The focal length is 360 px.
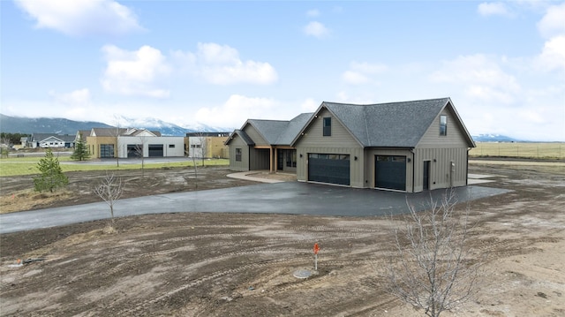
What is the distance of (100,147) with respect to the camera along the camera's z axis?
6788cm

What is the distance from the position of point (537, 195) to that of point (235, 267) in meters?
21.5

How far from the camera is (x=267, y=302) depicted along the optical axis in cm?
792

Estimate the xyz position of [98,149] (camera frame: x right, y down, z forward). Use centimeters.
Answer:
(-3428, -164, 6775)

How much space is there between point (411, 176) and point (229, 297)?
1904cm

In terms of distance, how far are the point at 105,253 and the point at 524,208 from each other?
19310 mm

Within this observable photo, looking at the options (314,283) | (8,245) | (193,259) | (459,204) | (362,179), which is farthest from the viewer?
(362,179)

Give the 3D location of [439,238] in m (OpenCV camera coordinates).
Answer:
(2.39, 1.22, 5.54)

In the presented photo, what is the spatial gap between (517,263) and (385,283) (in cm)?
439

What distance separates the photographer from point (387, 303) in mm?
7707

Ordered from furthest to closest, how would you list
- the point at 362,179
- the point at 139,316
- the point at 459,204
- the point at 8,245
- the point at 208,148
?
the point at 208,148, the point at 362,179, the point at 459,204, the point at 8,245, the point at 139,316

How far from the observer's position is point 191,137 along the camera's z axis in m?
70.0

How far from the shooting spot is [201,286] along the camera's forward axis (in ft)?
29.1

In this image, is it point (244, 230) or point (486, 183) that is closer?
point (244, 230)

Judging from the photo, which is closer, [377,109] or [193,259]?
[193,259]

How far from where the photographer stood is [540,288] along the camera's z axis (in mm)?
8445

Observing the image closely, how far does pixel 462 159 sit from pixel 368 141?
773 cm

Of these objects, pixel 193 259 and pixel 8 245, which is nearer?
pixel 193 259

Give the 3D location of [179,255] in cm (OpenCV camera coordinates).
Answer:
(-319, 301, 1128)

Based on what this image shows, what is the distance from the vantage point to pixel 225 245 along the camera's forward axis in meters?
12.3

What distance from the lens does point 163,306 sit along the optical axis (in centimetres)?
793

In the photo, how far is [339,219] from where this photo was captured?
53.9ft

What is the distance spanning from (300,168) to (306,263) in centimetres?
2173
